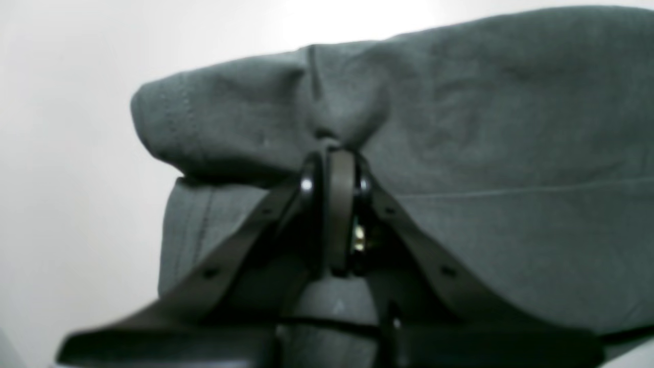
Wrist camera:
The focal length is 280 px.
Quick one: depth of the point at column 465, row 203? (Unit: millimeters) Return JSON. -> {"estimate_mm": 127}
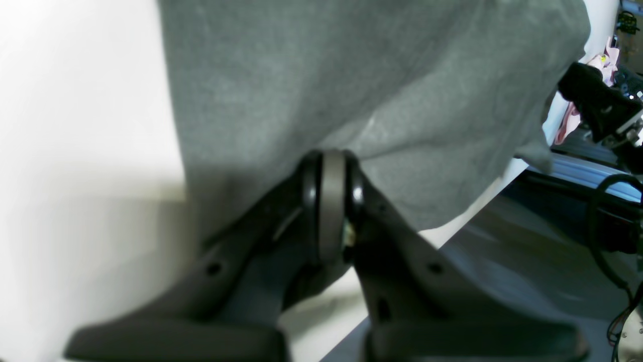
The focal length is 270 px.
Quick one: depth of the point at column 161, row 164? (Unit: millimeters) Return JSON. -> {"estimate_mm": 88}
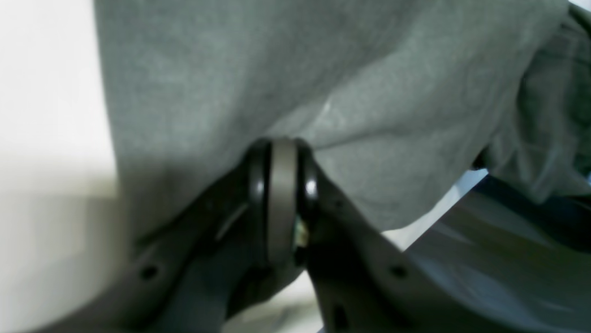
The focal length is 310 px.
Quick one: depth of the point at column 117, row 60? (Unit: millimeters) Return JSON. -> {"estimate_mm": 78}
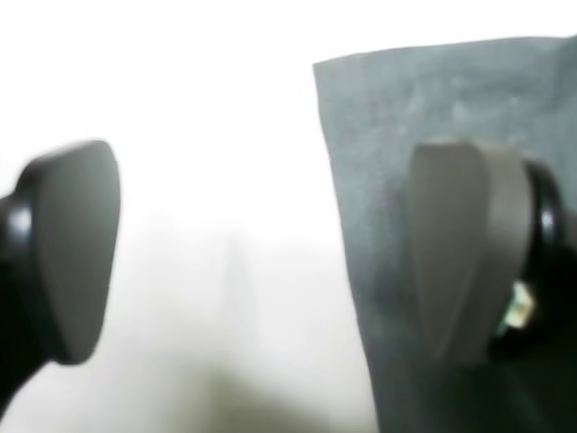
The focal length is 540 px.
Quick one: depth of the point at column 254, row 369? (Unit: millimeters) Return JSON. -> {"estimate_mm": 204}
